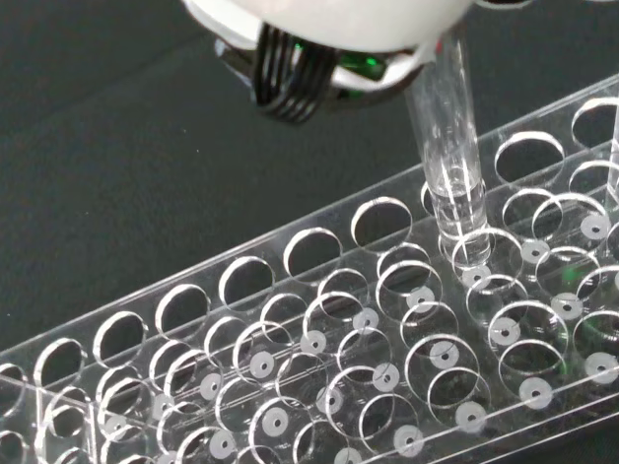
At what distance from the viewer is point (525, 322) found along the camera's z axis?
0.737 feet

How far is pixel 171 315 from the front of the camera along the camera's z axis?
0.281 meters

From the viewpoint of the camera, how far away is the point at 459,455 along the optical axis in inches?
8.44

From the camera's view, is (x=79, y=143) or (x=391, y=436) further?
(x=79, y=143)

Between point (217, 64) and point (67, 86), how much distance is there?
0.358 ft

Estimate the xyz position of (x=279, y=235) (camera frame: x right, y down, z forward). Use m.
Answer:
(-0.010, 0.001, 0.197)

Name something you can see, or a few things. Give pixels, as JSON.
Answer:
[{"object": "rack", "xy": [290, 371]}, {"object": "clear test tube", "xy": [446, 135]}]

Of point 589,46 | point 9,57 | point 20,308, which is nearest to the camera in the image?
point 589,46

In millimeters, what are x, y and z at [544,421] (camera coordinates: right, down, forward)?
(82, 66, 211)

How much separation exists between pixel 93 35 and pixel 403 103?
0.763 ft

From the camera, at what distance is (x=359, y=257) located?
23.7 centimetres

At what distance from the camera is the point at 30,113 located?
0.393m

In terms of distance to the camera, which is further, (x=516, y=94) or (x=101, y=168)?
(x=101, y=168)

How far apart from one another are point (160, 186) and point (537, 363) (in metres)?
0.207

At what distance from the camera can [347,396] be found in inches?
9.29

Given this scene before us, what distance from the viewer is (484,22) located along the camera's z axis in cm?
30.1

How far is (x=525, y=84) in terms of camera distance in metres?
0.277

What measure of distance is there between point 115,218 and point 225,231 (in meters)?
0.069
